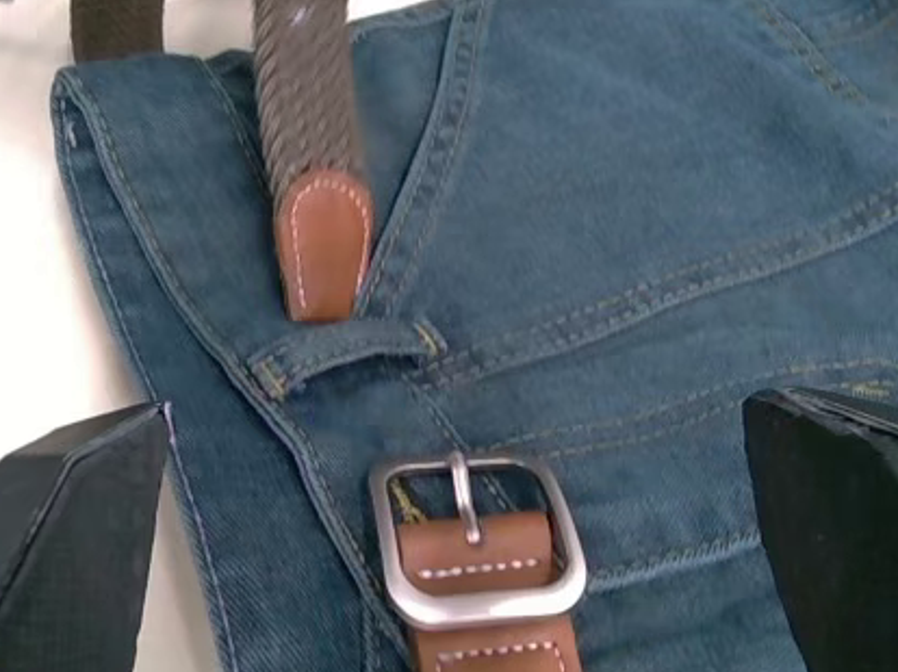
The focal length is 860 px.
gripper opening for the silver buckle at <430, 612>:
39 mm.
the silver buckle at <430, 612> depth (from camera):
157 mm.
